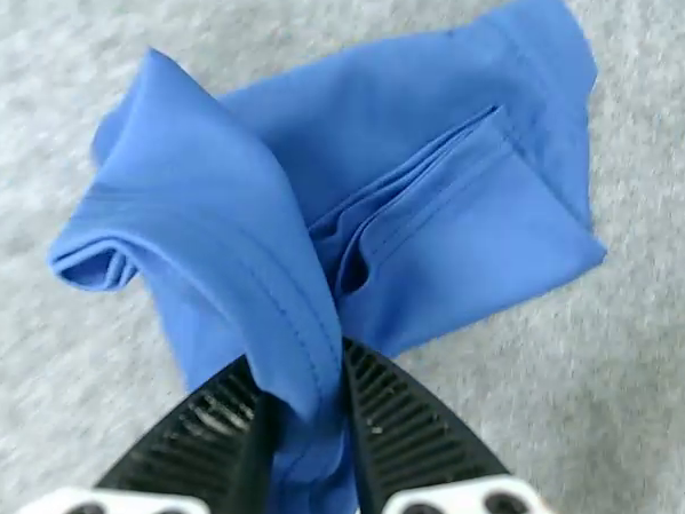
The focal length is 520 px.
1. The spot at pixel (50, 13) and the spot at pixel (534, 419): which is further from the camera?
The spot at pixel (534, 419)
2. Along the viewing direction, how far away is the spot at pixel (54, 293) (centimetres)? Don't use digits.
Twenty-one centimetres
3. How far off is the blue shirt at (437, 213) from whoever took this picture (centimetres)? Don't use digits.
Twenty-two centimetres
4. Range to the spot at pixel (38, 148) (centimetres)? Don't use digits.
Twenty-one centimetres
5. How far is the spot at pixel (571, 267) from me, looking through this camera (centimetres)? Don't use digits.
Twenty-three centimetres
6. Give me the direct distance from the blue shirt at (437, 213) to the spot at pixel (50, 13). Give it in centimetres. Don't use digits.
Seventeen centimetres
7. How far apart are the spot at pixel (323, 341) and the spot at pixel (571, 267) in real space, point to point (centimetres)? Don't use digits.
Fifteen centimetres
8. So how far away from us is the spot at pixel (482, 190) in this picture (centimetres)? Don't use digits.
Twenty-two centimetres
